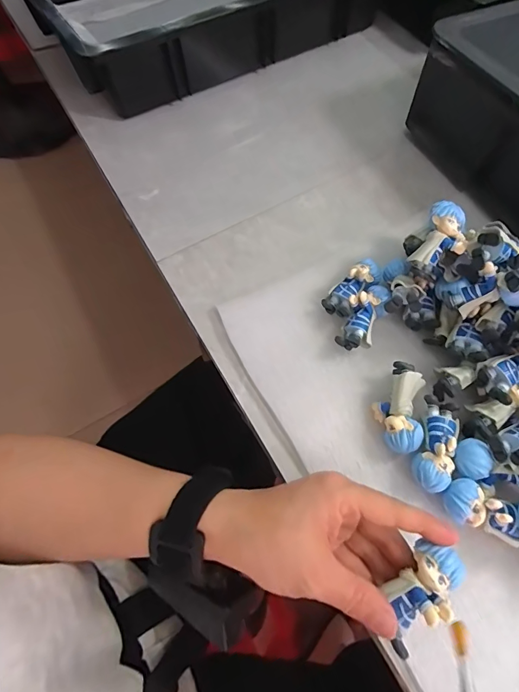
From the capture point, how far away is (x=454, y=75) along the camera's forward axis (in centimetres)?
32.9

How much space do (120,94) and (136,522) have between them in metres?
0.479

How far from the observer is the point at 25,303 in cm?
176.7

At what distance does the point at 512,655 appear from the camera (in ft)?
0.849

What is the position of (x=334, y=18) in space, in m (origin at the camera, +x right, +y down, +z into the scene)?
(0.101, -0.448, 0.454)

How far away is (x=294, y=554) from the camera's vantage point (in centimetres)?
23.5

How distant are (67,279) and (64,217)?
0.265m

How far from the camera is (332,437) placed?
313 millimetres

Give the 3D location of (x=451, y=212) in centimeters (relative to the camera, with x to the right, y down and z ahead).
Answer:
(15.2, -10.7, 27.8)

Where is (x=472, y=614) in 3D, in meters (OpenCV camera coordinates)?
(0.138, 0.166, 0.267)

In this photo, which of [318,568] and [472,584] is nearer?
[318,568]

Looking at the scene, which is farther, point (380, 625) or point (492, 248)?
point (492, 248)

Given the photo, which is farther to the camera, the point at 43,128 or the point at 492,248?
the point at 43,128

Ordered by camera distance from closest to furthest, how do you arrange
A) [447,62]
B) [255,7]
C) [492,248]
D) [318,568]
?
1. [318,568]
2. [492,248]
3. [447,62]
4. [255,7]

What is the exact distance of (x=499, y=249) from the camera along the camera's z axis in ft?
0.871

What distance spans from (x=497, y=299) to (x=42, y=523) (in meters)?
0.343

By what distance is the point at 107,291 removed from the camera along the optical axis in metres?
1.765

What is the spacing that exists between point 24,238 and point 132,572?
158.5cm

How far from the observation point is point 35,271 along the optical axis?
5.584 feet

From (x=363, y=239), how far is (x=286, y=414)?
185 mm

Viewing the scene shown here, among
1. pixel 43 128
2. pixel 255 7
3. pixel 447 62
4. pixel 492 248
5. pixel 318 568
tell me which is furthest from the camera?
pixel 43 128

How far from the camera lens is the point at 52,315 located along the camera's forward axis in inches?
71.22

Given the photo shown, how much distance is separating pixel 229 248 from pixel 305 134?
0.574 ft
